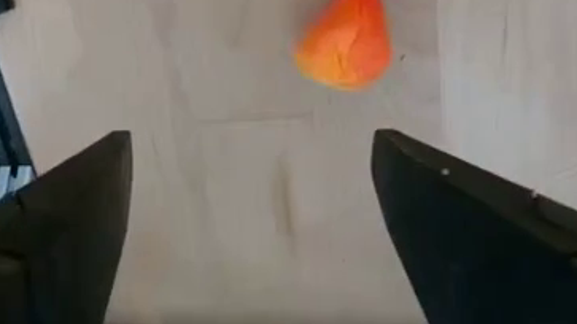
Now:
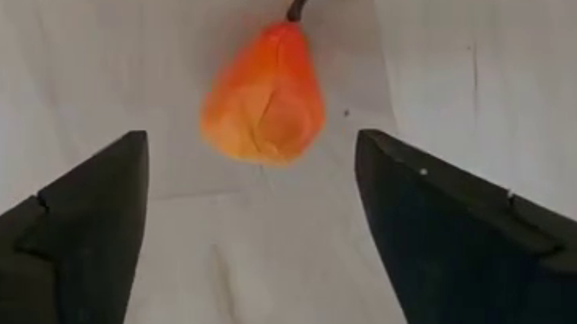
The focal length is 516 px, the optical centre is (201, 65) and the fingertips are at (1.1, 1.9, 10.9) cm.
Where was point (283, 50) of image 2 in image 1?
[364, 4]
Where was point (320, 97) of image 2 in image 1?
[388, 42]
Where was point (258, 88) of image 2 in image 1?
[345, 31]
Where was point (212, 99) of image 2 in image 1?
[308, 35]
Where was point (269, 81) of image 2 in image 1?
[353, 27]
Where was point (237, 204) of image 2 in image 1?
[306, 127]
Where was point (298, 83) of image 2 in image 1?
[373, 30]
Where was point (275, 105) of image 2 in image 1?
[359, 43]
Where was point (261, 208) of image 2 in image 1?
[324, 132]
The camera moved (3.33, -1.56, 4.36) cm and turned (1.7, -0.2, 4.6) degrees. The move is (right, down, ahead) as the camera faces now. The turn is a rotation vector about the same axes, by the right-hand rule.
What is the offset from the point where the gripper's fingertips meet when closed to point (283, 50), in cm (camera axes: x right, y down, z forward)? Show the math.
Same point in image 1: (364, 4)
Lens distortion: small
Without the rotation = (364, 4) rotated by (-1.7, 0.2, -4.6) degrees = (361, 7)
Shift in x = 361 - 283 = 78 px
Pixels from centre = 361 - 201 = 160 px
Depth = (focal length * move right - pixels from centre * move ahead) / shift = (516 * 3.33 - 160 * 4.36) / 78 = (1718.28 - 697.6) / 78 = 1020.68 / 78 = 13.1 cm
Right of the camera = (x - centre x) * depth / focal length = (283 - 201) * 13.1 / 516 = 2.1 cm
Down from the camera = (y - centre y) * depth / focal length = (50 - 65) * 13.1 / 516 = -0.4 cm
Offset = (right, down, depth) - fingertips = (2.1, -0.4, 13.1) - (1.1, 1.9, 10.9) = (1.0, -2.3, 2.2) cm
Between the fingers? no
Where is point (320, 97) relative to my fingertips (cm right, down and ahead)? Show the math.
Same point in image 1: (388, 42)
Lens distortion: small
Without the rotation = (388, 42) rotated by (-1.7, 0.2, -4.6) degrees = (388, 42)
Shift in x = 388 - 320 = 68 px
Pixels from centre = 388 - 201 = 187 px
Depth = (focal length * move right - pixels from centre * move ahead) / shift = (516 * 3.33 - 187 * 4.36) / 68 = (1718.28 - 815.32) / 68 = 902.96 / 68 = 13.3 cm
Right of the camera = (x - centre x) * depth / focal length = (320 - 201) * 13.3 / 516 = 3.1 cm
Down from the camera = (y - centre y) * depth / focal length = (97 - 65) * 13.3 / 516 = 0.8 cm
Offset = (right, down, depth) - fingertips = (3.1, 0.8, 13.3) - (1.1, 1.9, 10.9) = (2.0, -1.1, 2.4) cm
Between the fingers? no
